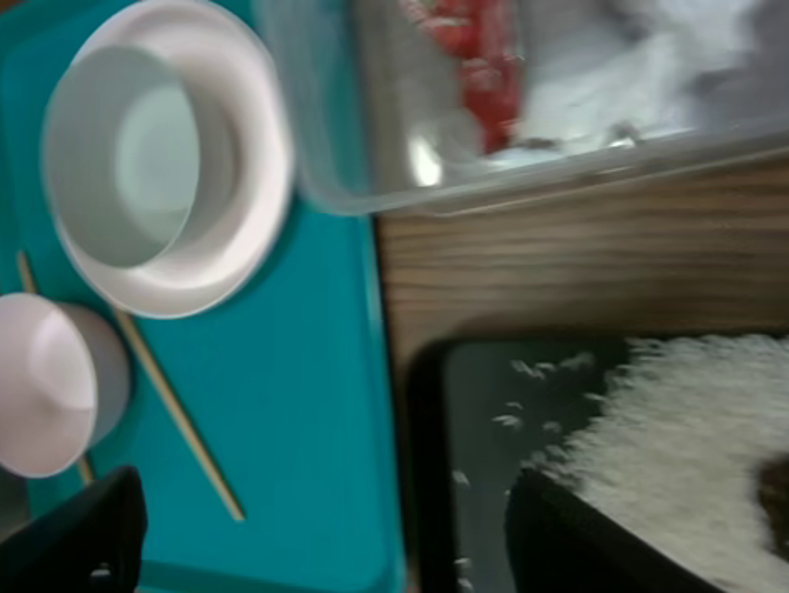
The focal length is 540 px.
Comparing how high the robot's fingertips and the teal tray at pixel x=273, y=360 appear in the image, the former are lower.
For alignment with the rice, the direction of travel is right.
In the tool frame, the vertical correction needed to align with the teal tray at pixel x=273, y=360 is 9.5 cm down.
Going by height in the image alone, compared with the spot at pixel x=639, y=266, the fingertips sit lower.
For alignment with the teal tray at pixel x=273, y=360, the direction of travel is left.
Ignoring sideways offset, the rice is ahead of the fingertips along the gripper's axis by 11.5 cm.
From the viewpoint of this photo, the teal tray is 32.0 cm away.
